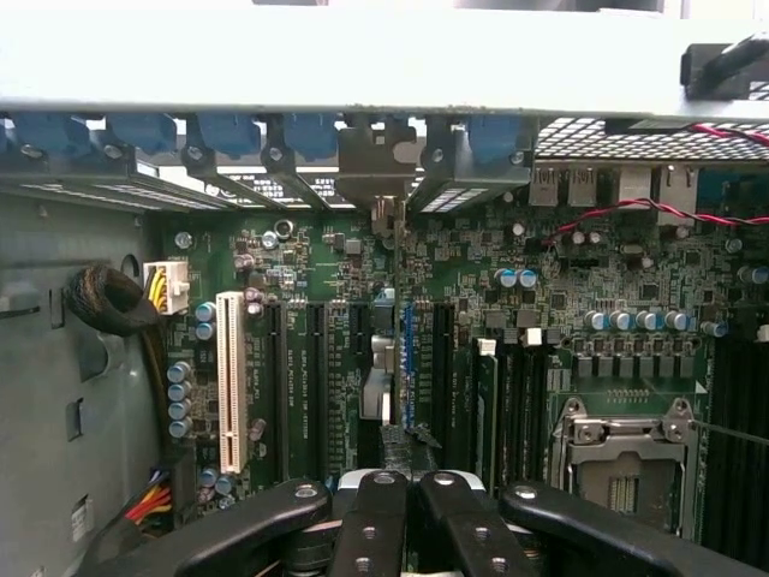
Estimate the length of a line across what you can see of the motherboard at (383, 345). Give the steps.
Actual span ≈ 27.2 cm
Opposite edges: (169, 334), (711, 362)
Apparent span = √((711 - 169)² + (362 - 334)²) = 543 px
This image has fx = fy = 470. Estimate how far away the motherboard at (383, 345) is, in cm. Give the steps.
Distance from the camera = focal length · actual span / apparent span = 470 · 27.2 / 543 = 23.5 cm
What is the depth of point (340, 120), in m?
0.114
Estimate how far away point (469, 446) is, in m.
0.237
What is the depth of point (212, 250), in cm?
22.8
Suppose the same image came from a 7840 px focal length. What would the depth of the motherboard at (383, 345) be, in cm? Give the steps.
Distance from the camera = focal length · actual span / apparent span = 7840 · 27.2 / 543 = 392.7 cm
